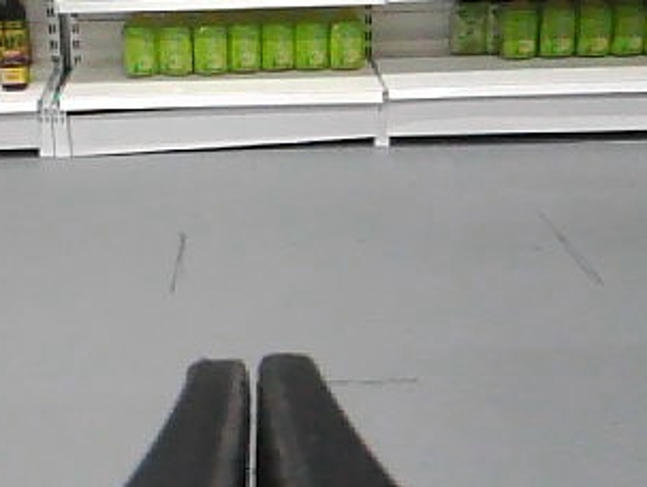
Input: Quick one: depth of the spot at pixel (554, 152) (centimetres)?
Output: About 291.0 centimetres.
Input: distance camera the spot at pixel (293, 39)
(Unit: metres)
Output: Approximately 2.994 metres.
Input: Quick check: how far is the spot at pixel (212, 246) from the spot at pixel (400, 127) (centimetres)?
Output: approx 79.3 centimetres
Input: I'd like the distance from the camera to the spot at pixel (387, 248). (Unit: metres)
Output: Estimated at 2.369 metres.
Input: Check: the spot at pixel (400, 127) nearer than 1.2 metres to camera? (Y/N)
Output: N.
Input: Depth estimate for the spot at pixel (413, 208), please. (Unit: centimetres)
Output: It's about 257.3 centimetres away.
